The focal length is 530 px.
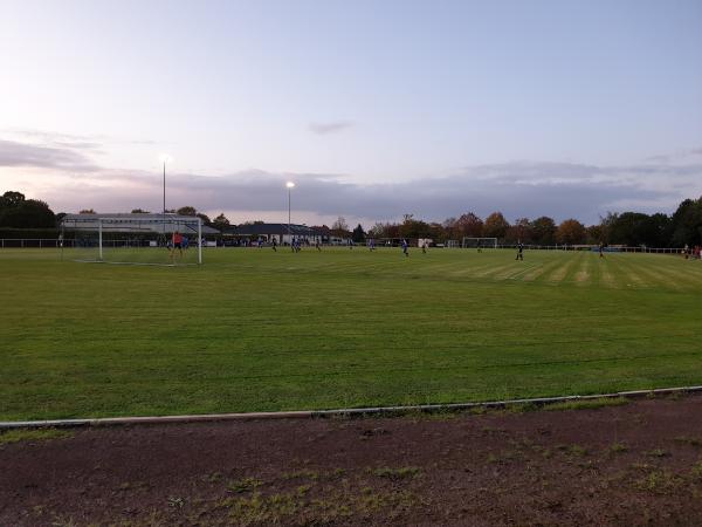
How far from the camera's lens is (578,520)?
384cm

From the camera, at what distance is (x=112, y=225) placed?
39062mm

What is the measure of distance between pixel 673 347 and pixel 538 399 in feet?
16.1

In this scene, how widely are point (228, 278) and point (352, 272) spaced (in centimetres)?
695

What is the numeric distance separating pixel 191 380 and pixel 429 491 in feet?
13.3

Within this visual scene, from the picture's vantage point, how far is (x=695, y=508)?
3.99 metres

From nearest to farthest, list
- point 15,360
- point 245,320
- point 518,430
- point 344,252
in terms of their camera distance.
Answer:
point 518,430 < point 15,360 < point 245,320 < point 344,252

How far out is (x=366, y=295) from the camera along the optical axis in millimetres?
16938

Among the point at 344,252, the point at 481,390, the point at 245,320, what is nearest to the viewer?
the point at 481,390

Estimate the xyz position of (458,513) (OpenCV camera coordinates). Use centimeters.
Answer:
(79, 185, 390)

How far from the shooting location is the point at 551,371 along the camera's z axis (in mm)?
7871

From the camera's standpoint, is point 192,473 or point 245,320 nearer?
point 192,473

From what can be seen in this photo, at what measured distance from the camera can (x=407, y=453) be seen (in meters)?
4.92

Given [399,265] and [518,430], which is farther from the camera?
[399,265]

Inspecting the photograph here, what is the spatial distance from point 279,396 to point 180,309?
25.2 feet

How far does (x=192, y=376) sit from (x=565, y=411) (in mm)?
4840

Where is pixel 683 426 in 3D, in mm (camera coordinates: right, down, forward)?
(3575, 1753, 5660)

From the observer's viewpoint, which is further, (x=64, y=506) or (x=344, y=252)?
(x=344, y=252)

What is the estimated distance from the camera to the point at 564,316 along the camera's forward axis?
517 inches

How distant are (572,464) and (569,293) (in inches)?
589

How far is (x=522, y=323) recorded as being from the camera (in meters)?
12.0

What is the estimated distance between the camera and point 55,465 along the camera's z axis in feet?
15.2

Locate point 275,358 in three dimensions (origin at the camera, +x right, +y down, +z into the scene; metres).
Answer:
(-1.19, 1.51, 8.33)
